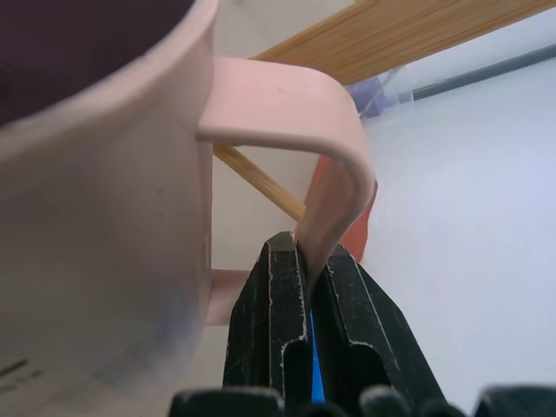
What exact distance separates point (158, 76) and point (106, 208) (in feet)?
0.07

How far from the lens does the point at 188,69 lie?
4.9cm

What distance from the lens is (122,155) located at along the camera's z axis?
1.90 inches

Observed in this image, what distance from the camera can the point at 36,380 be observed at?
7.4 centimetres

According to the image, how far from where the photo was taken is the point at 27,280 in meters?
0.06

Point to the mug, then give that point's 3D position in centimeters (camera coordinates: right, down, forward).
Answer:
(96, 218), at (-2.8, 0.2, 5.3)

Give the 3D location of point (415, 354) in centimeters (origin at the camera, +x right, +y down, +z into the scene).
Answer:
(2.5, 2.6, 6.0)

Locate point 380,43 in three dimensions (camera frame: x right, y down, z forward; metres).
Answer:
(0.034, -0.052, 0.108)

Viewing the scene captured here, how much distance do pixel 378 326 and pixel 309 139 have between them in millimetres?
35

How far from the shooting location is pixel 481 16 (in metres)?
0.09

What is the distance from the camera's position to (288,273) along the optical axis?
0.07 metres

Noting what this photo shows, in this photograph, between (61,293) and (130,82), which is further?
(61,293)

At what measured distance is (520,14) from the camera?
3.87 inches

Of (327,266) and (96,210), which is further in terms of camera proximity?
(327,266)

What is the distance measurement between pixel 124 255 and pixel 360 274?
4.7 cm

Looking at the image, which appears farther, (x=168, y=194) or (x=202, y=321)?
(x=202, y=321)

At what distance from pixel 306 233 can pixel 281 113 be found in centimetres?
2.9

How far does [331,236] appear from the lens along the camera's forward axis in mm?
68
